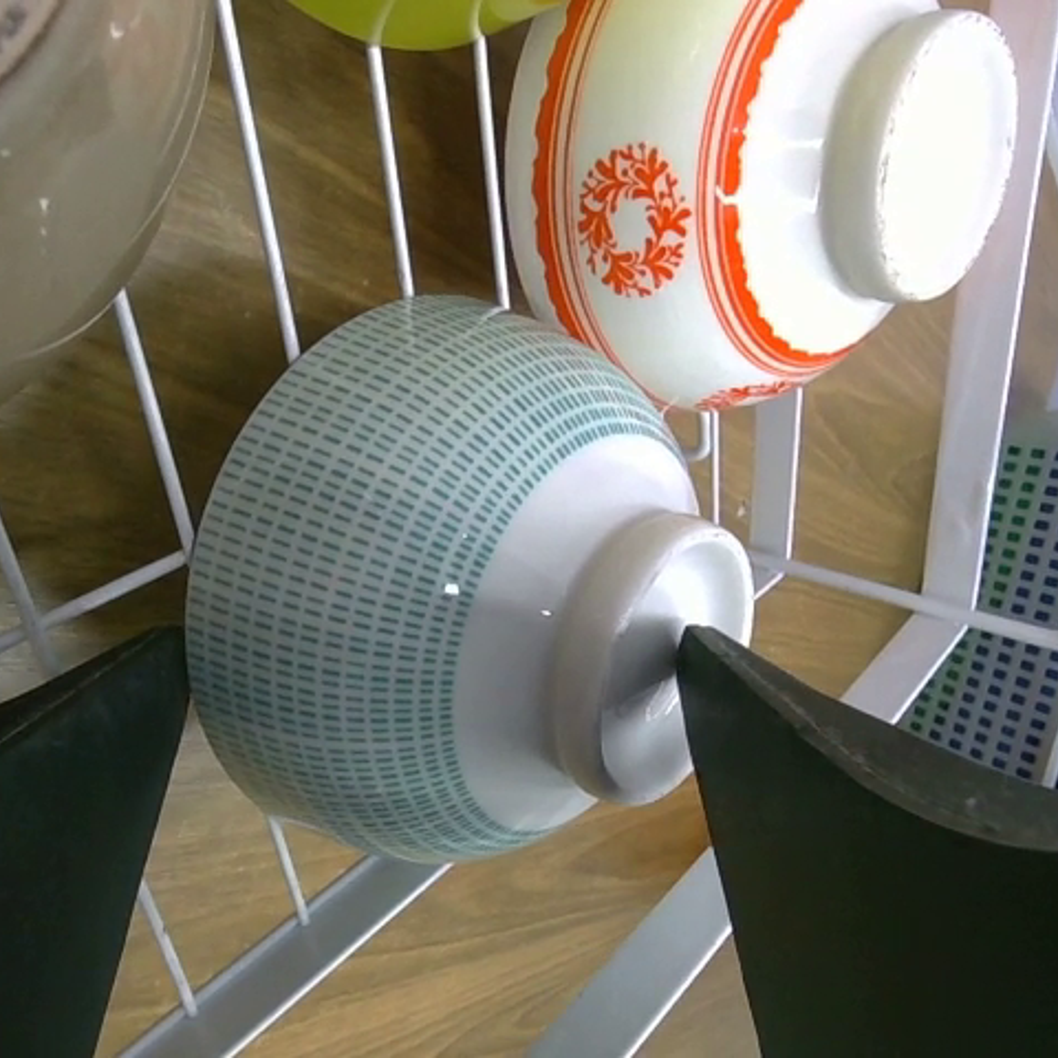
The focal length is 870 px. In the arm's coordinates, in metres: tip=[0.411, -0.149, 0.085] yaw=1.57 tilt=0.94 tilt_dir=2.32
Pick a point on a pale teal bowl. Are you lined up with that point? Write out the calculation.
Pale teal bowl: pixel (417, 585)
Spot straight below the gripper: (429, 648)
Offset right in the picture ≈ -0.015 m
Offset up in the picture ≈ 0.019 m
Picture right, in the arm's axes = (cos(yaw), sin(yaw)) = (cos(1.57), sin(1.57)) = (0.001, 1.000)
Picture up, in the arm's axes = (-sin(yaw), cos(yaw)) = (-1.000, 0.001)
Move = offset right × picture right + offset up × picture up = -0.015 × (0.001, 1.000) + 0.019 × (-1.000, 0.001) = (-0.019, -0.015) m
New position = tip + move = (0.411, -0.149) + (-0.019, -0.015) = (0.392, -0.164) m
Length of the move = √((-0.019)² + (-0.015)²) = 0.024 m
Lined up (within 0.02 m)? 0.024 ≥ 0.02, so no
